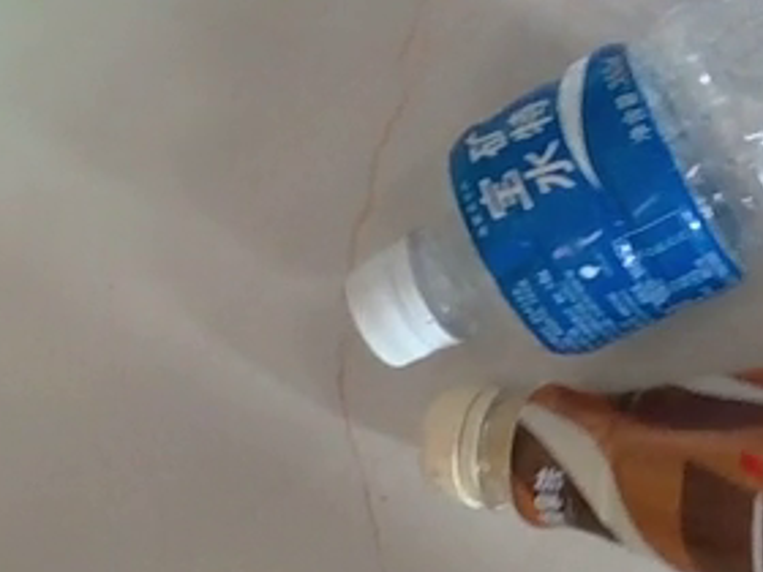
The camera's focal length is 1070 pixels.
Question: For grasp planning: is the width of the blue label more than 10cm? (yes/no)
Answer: No

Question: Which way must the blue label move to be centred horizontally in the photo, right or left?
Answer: left

